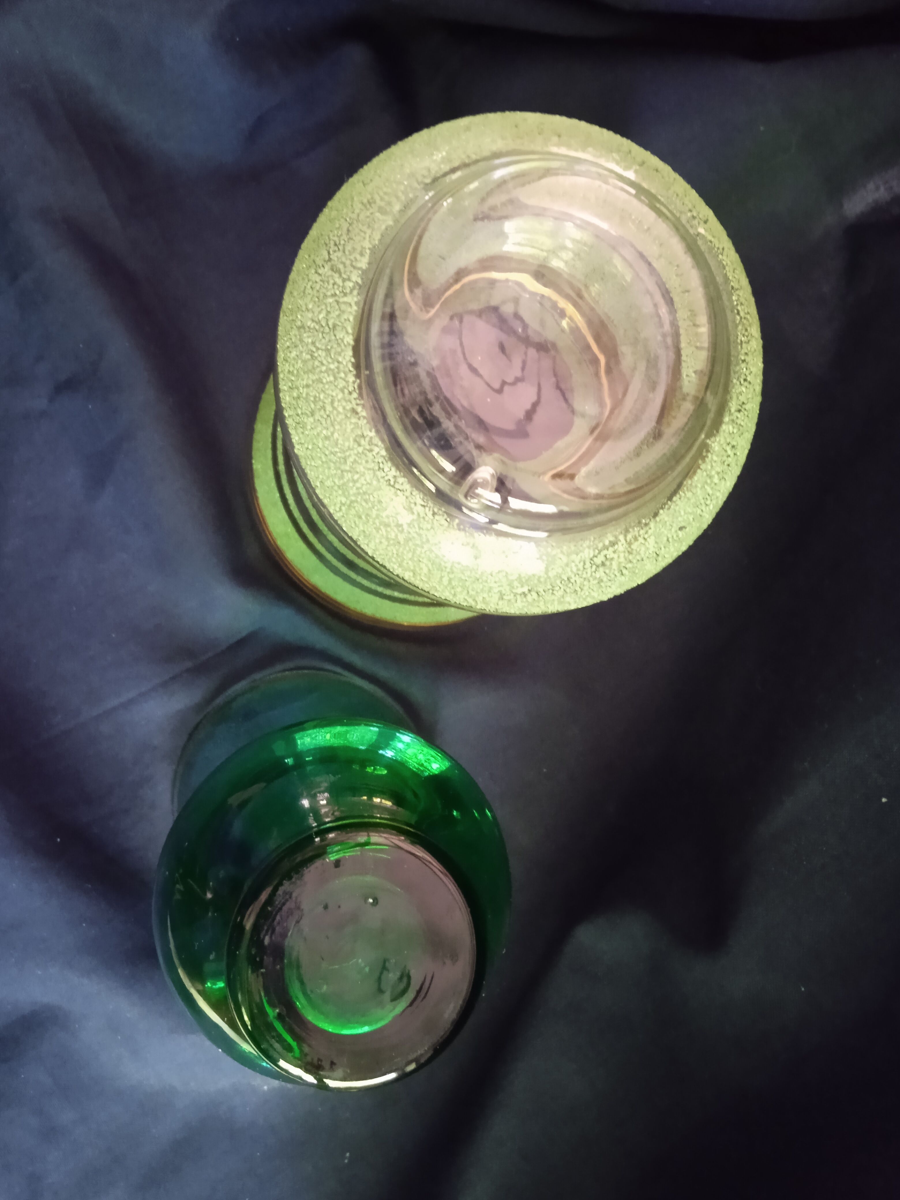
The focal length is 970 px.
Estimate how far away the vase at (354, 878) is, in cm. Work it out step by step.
Edges: (324, 669), (324, 1088)
True span ~ 10.6 cm
Span in the image = 1088 - 669 = 419 px
Distance from the camera = focal length * true span / span in the image = 970 * 10.6 / 419 = 24.5 cm
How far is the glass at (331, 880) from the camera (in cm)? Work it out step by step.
Edges: (331, 670), (331, 1089)
True span ~ 10.6 cm
Span in the image = 1089 - 670 = 419 px
Distance from the camera = focal length * true span / span in the image = 970 * 10.6 / 419 = 24.5 cm
